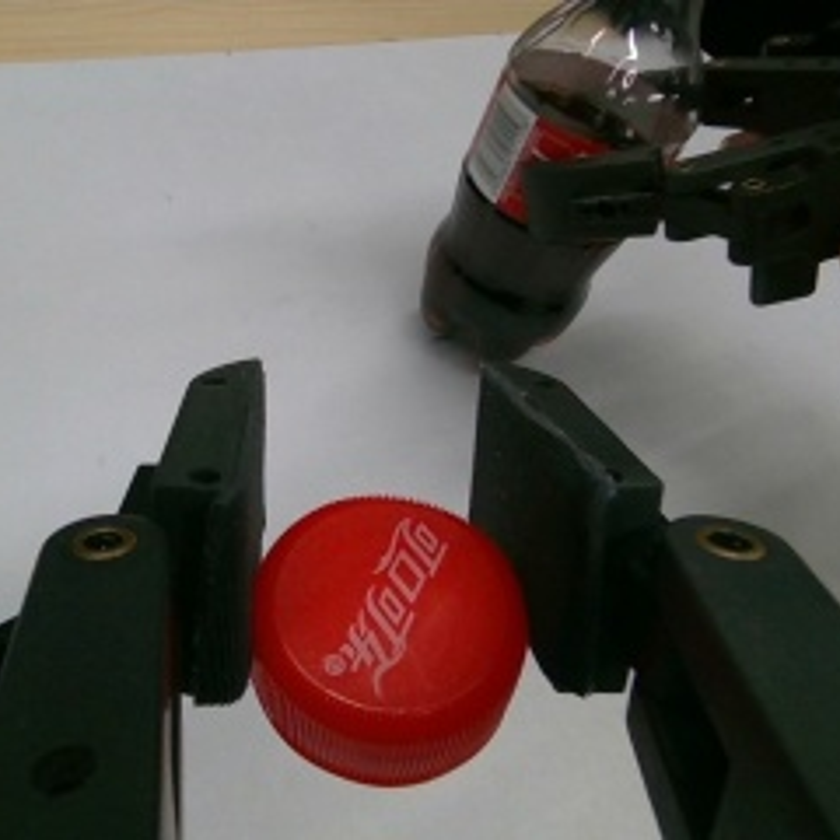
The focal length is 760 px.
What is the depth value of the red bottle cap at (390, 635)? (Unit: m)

0.084 meters

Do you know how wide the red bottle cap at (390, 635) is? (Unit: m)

0.031 meters

